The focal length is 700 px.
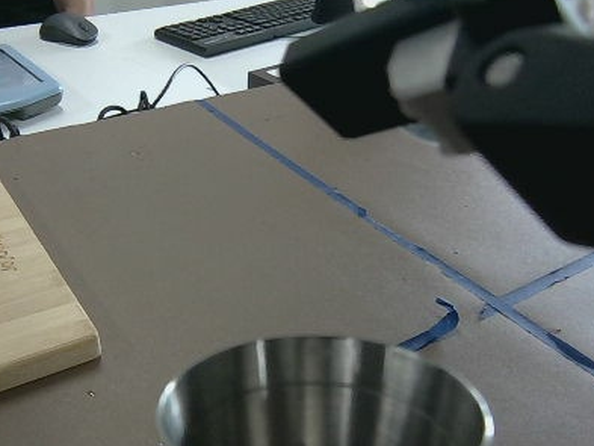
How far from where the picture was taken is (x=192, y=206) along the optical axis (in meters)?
0.545

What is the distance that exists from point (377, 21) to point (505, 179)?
0.041 metres

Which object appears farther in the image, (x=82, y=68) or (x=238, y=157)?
(x=82, y=68)

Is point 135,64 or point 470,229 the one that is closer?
point 470,229

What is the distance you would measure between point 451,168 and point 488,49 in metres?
0.553

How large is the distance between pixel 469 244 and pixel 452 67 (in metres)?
0.434

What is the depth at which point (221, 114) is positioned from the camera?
2.302 feet

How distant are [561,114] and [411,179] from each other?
53.6 centimetres

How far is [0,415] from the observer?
35.0cm

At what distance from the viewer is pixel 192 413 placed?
5.23 inches

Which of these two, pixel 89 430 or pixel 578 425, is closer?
pixel 89 430

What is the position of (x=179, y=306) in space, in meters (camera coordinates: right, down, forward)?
(-0.074, 0.052, 0.438)

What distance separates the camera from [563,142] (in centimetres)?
7.9

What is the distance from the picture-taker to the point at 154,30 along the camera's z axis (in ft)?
4.037

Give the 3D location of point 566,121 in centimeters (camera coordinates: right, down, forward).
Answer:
(2.9, -1.1, 7.7)

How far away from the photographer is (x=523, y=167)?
8.6cm

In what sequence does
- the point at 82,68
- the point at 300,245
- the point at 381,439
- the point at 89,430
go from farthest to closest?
the point at 82,68 → the point at 300,245 → the point at 89,430 → the point at 381,439

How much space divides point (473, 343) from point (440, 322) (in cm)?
2.5

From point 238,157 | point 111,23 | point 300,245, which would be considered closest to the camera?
point 300,245

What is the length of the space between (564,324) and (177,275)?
0.249m

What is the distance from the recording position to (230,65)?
1131 millimetres

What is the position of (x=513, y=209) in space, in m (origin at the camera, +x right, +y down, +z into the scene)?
(0.171, -0.011, 0.572)

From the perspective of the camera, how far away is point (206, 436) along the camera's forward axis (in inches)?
5.33
